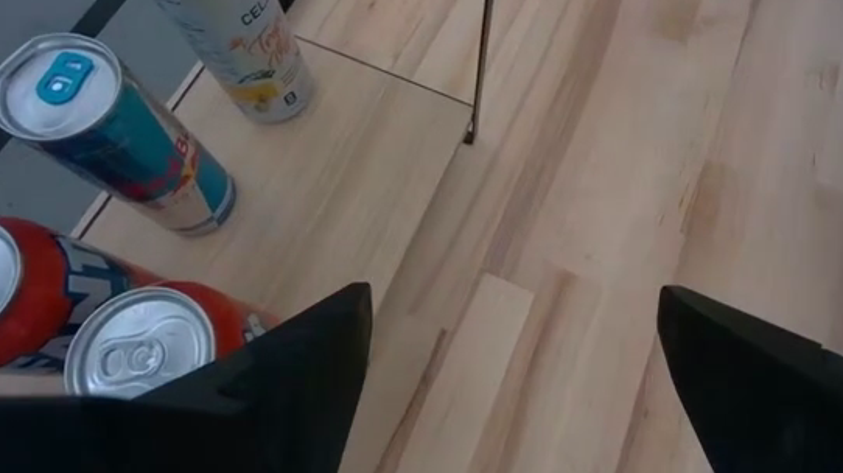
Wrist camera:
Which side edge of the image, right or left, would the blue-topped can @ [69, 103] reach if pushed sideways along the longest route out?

right

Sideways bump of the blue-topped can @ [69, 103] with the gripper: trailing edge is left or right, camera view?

right

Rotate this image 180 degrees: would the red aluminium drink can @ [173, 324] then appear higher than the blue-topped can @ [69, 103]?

yes

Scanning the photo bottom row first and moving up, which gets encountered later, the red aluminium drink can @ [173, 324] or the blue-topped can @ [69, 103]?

the blue-topped can

